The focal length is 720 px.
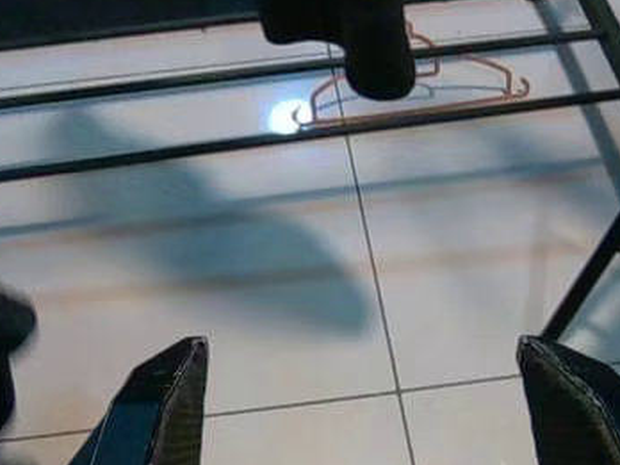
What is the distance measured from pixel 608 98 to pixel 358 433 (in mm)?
510

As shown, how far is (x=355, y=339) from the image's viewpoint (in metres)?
0.844

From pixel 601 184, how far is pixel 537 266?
0.162 meters

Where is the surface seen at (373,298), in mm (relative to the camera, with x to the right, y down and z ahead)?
(77, 80, 872)

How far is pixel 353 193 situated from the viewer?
3.136ft

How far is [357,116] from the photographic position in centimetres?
102.4

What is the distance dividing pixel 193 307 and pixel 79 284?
5.78 inches

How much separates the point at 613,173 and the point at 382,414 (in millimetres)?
462

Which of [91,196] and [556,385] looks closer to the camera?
[556,385]

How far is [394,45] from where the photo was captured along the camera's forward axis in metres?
0.555

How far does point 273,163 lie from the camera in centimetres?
98.5

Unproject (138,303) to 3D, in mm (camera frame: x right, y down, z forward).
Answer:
(-209, 86, 864)

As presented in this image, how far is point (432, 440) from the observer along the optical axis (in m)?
0.781

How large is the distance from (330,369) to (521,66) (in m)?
0.532

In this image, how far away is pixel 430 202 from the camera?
945 millimetres

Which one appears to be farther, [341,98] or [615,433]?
[341,98]

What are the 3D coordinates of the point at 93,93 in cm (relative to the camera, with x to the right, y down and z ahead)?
(-28.1, -18.0, 93.4)

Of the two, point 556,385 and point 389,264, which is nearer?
point 556,385

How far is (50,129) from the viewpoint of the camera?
1022 millimetres

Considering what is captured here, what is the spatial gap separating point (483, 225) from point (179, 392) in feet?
2.846

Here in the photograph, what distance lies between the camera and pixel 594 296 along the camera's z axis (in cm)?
85.2
